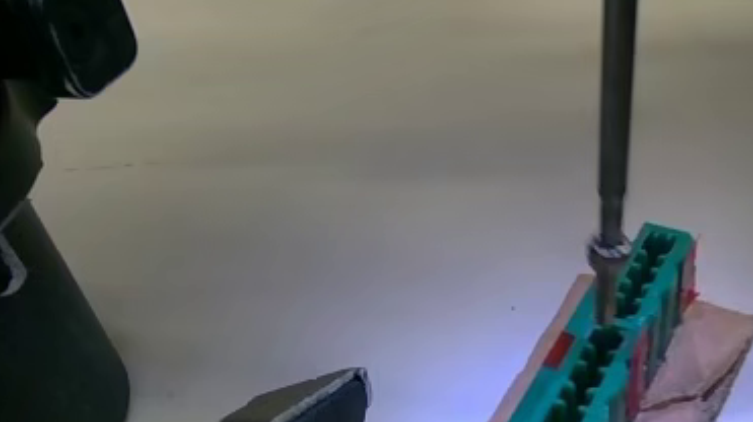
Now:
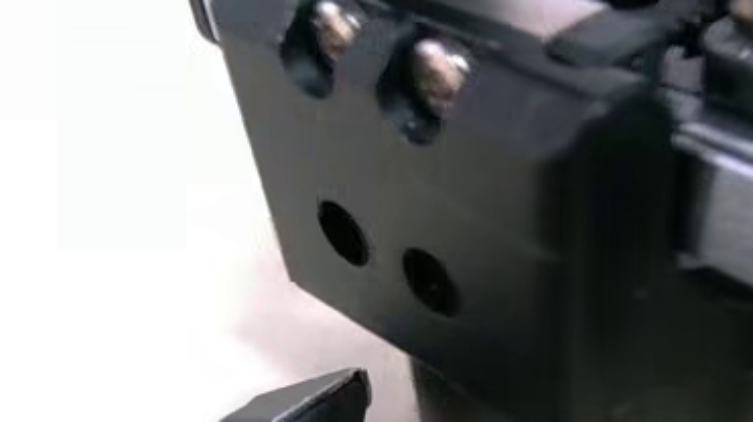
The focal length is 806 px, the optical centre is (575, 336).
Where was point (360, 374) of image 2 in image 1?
on the gripper
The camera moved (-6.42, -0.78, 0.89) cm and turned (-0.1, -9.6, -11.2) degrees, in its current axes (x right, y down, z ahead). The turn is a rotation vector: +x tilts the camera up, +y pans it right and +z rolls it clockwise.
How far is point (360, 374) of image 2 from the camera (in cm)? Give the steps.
Same point in image 1: it moves with the camera, so can't triangulate
Depth by eye ~ 9.2 cm
